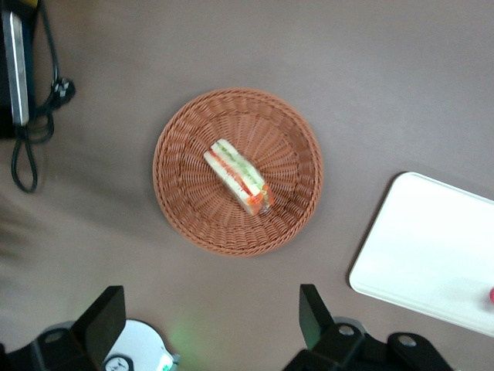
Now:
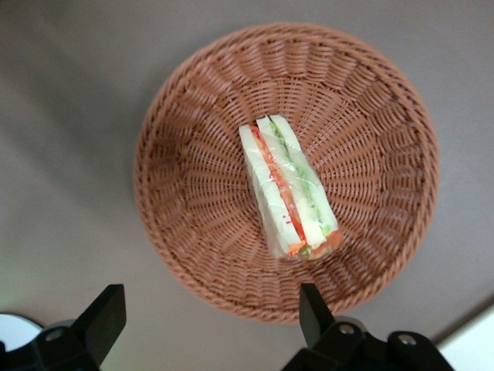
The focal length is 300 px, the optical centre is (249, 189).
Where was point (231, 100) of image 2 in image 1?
[193, 141]
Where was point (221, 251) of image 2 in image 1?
[224, 226]
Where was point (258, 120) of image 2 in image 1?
[212, 146]
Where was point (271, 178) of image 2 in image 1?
[227, 173]
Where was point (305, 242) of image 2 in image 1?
[252, 195]
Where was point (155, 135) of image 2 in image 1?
[161, 177]
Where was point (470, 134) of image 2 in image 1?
[328, 103]
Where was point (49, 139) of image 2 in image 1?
[101, 206]
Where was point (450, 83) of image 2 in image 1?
[304, 82]
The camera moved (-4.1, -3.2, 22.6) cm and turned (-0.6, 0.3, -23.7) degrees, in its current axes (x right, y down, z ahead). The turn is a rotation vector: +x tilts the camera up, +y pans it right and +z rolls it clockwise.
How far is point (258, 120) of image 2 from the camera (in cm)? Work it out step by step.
Match in image 1: (212, 146)
Lens distortion: small
With the camera's turn undone = (212, 146) rotated by (0.6, -0.3, 23.7) degrees = (231, 131)
Disparity in x = 231 - 258 = -27 px
Pixels from centre = 231 - 249 = -18 px
Depth = (focal length * move right - pixels from centre * move ahead) / disparity = (300 * (-4.1) - (-18) * 22.6) / (-27) = (-1230 - (-406.8)) / (-27) = -823.2 / (-27) = 30.5 cm
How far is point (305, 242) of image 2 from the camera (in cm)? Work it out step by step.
Match in image 1: (252, 195)
Lens distortion: small
With the camera's turn undone = (252, 195) rotated by (0.6, -0.3, 23.7) degrees = (248, 192)
Disparity in x = 248 - 305 = -57 px
Pixels from centre = 248 - 249 = -1 px
Depth = (focal length * move right - pixels from centre * move ahead) / disparity = (300 * (-4.1) - (-1) * 22.6) / (-57) = (-1230 - (-22.6)) / (-57) = -1207.4 / (-57) = 21.2 cm
